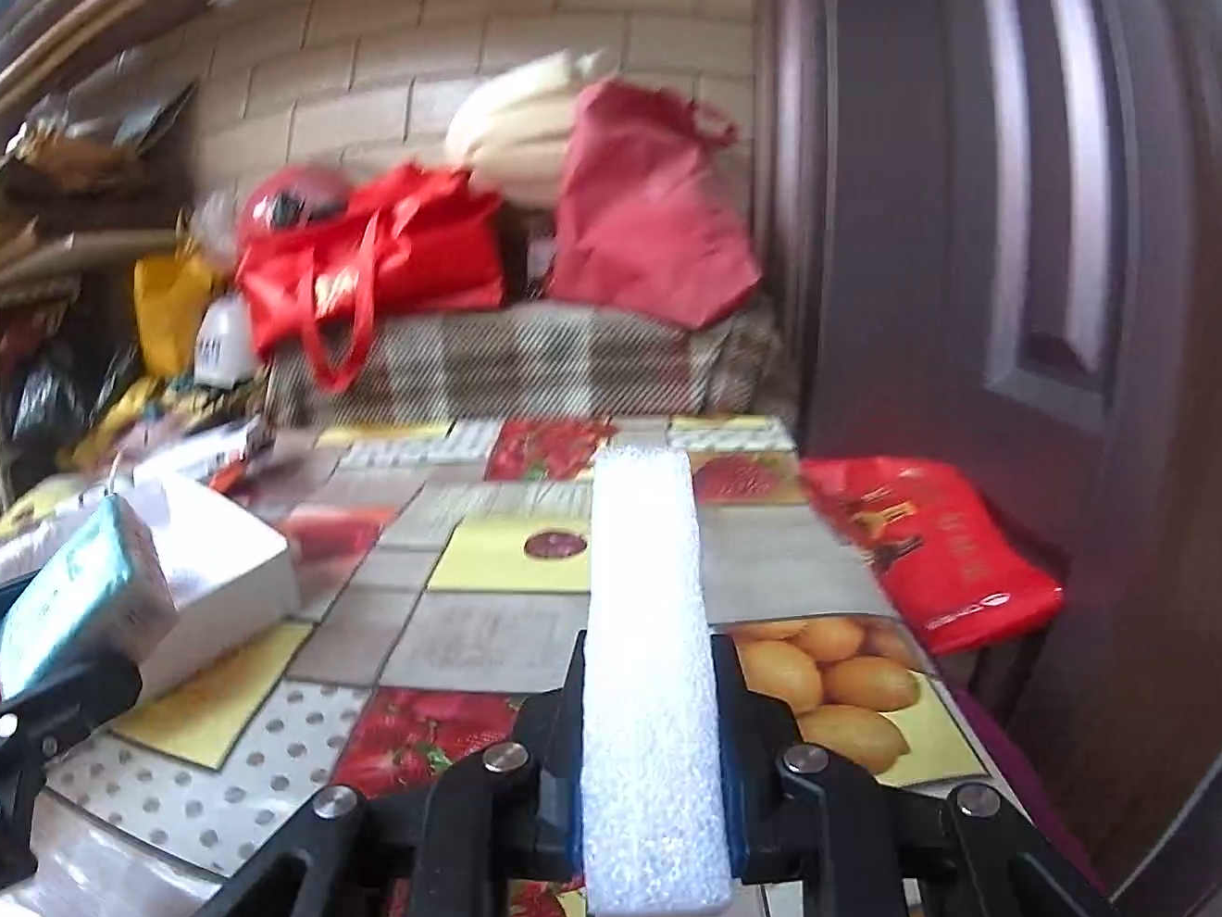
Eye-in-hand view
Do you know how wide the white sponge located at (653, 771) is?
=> It measures about 21mm.
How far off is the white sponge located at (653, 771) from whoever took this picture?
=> Close to 80mm.
